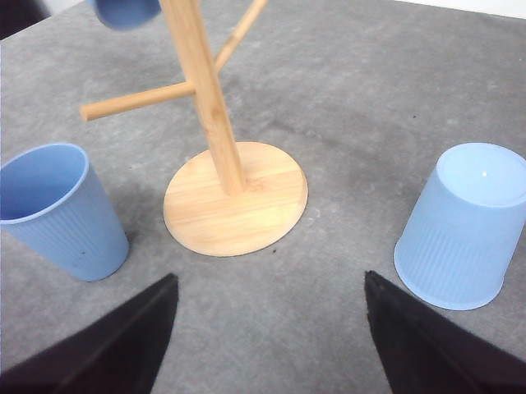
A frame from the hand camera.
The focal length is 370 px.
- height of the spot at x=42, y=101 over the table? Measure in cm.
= 0.0
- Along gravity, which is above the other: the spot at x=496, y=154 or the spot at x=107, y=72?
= spot at x=496, y=154
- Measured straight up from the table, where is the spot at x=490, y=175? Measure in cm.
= 10.7
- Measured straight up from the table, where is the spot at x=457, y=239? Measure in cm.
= 7.5
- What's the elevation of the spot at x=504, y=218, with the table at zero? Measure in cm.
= 9.6
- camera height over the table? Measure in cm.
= 28.8
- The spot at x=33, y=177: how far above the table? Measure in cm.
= 8.9
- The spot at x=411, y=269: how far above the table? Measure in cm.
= 2.1
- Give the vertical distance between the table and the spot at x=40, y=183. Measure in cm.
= 8.2
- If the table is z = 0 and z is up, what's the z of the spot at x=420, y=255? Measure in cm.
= 4.0
